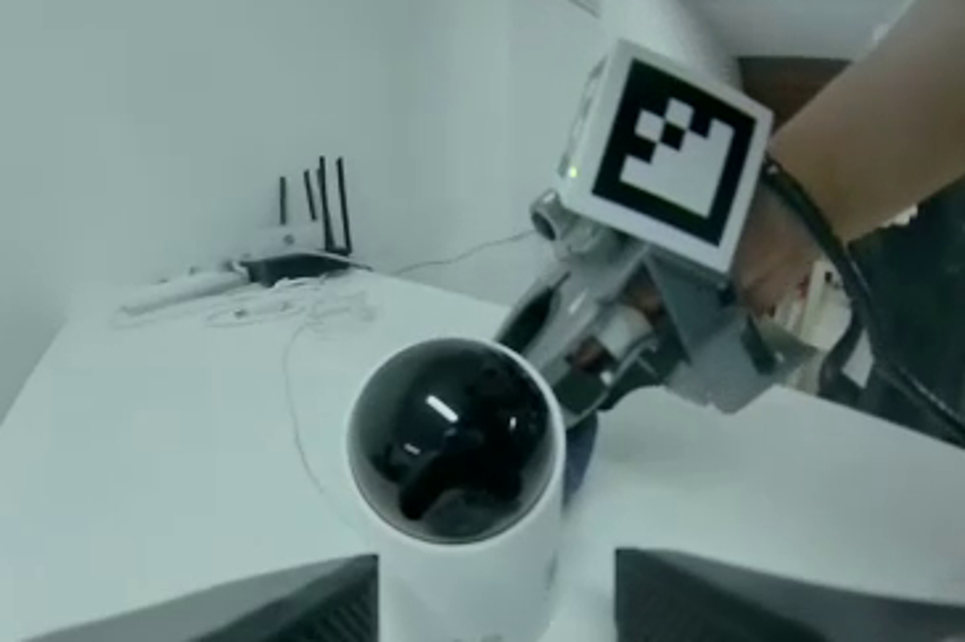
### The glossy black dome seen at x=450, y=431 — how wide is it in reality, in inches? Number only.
2.2

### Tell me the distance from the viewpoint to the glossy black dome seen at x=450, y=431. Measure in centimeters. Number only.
10.2

